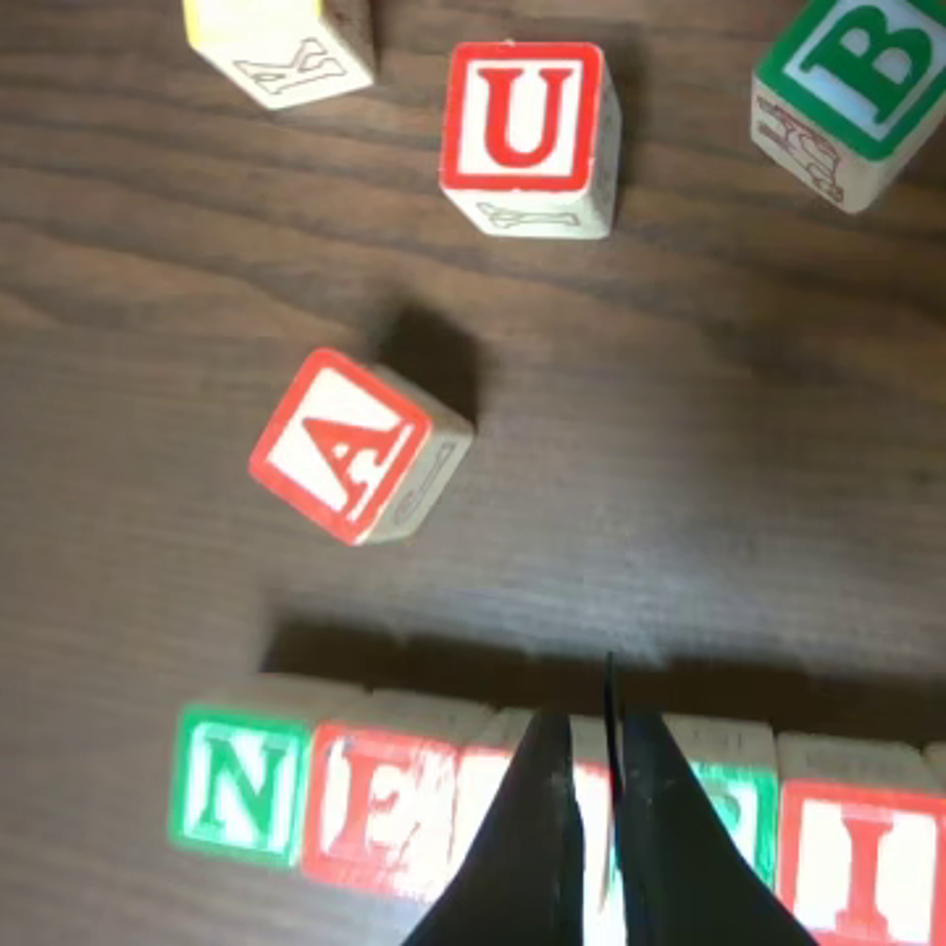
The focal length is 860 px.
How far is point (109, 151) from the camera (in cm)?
21.5
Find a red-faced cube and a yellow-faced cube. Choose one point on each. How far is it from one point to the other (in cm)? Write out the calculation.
Red-faced cube: at (363, 445), depth ~ 16.9 cm
Yellow-faced cube: at (287, 48), depth ~ 18.0 cm
Offset in the image plane ~ 8.7 cm
Depth offset = 18.0 - 16.9 = 1.1 cm
Total distance = sqrt(offset in the image plane**2 + depth offset**2) = sqrt(8.7**2 + 1.1**2) = 8.8 cm
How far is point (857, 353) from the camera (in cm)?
18.2
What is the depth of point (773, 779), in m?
0.15
